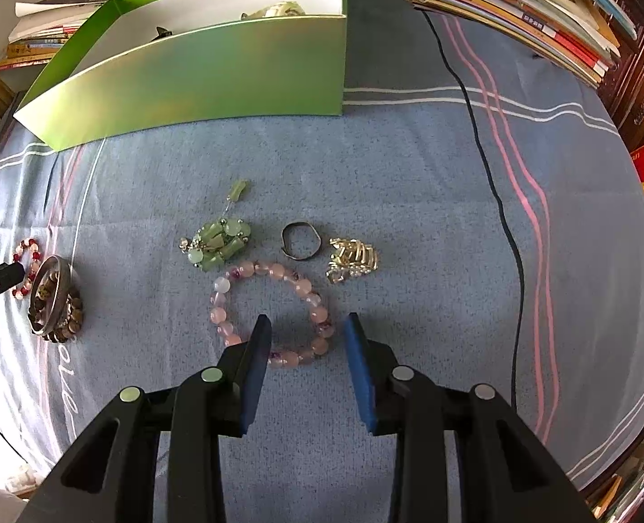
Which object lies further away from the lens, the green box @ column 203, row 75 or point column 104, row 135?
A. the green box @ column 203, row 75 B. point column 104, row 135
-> B. point column 104, row 135
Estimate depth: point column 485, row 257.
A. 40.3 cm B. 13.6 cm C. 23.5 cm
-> B. 13.6 cm
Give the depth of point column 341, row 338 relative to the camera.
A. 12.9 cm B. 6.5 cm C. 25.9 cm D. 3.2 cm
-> A. 12.9 cm
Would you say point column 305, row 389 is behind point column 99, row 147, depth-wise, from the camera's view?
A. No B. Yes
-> A. No
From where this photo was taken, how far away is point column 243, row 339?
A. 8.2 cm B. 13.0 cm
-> B. 13.0 cm
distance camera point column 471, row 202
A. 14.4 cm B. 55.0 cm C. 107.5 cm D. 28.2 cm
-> A. 14.4 cm
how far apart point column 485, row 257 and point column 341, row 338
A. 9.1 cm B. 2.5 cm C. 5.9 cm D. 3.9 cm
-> A. 9.1 cm
